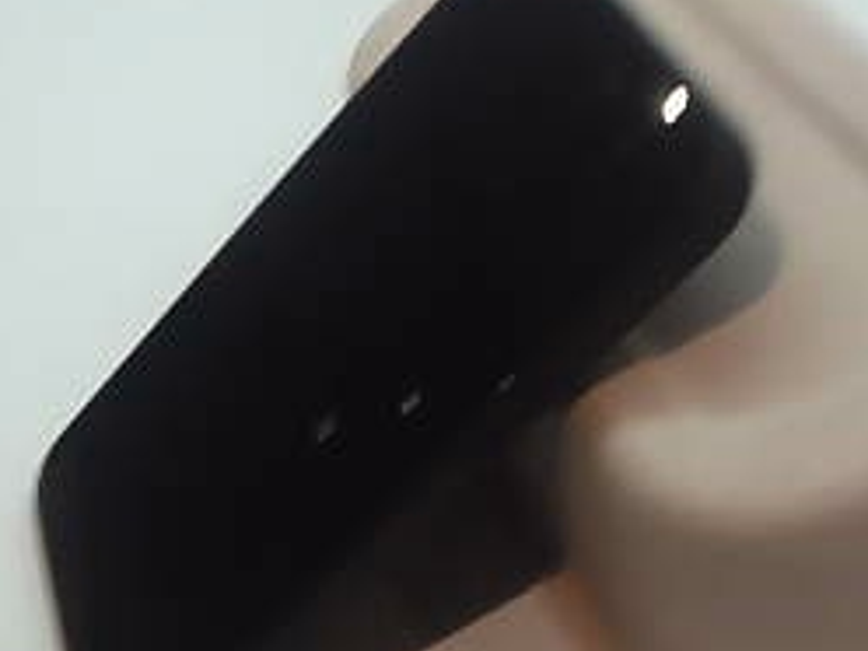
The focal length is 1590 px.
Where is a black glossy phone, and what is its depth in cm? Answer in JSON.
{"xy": [281, 502], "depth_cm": 27.5}
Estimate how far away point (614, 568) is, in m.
0.255
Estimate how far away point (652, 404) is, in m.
0.241
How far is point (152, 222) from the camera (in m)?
0.395
